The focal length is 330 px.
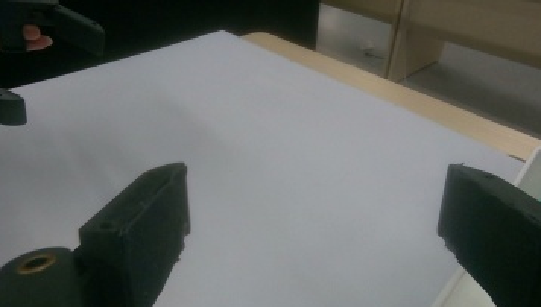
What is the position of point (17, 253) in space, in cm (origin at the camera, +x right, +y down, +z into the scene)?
(-20.2, 8.0, 26.9)

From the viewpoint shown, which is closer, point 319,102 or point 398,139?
point 398,139

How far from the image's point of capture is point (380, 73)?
1.93 m

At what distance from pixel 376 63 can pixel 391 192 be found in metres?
1.94

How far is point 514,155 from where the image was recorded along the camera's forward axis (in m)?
0.38

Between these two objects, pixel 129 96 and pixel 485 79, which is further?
pixel 485 79

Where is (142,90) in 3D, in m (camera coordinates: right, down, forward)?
(-0.180, -0.089, 0.473)

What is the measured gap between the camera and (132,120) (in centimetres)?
41.5

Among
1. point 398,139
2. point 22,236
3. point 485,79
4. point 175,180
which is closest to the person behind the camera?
point 175,180

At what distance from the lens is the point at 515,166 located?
337 mm

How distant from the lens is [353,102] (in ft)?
1.46

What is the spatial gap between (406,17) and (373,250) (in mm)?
1644

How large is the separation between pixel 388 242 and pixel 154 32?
1.23m

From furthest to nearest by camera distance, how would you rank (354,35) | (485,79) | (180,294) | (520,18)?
(354,35)
(485,79)
(520,18)
(180,294)

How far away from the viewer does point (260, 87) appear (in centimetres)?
48.0

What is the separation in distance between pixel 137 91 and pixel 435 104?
0.43 m

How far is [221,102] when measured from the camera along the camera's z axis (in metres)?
0.45

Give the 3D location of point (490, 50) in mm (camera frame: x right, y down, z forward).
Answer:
(970, -454, 1417)

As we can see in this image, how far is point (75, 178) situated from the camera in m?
0.34

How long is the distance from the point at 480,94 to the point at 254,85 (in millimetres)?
1778

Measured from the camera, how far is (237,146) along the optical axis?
0.37 metres

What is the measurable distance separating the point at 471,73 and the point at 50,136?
2.22 m

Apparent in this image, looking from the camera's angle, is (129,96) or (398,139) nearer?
(398,139)
